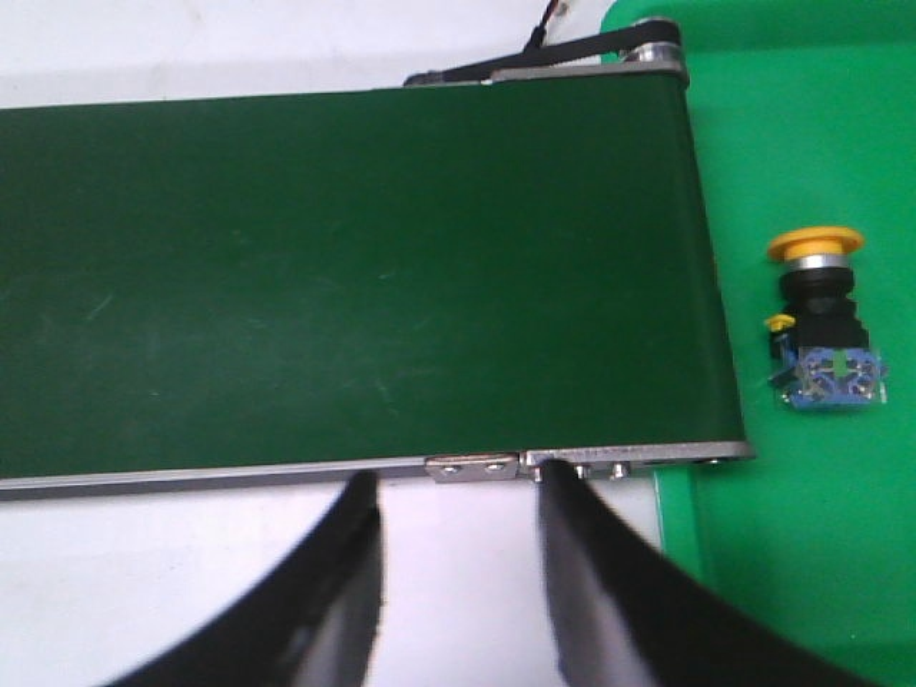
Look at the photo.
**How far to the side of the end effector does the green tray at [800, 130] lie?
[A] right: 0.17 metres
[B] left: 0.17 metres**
[A]

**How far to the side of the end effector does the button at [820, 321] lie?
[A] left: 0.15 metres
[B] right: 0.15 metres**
[B]

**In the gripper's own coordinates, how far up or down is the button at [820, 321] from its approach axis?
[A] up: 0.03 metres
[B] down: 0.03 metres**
[B]

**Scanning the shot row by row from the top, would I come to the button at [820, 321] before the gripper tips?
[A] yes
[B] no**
[A]

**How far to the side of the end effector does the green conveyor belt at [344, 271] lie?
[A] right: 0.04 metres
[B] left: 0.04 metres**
[B]

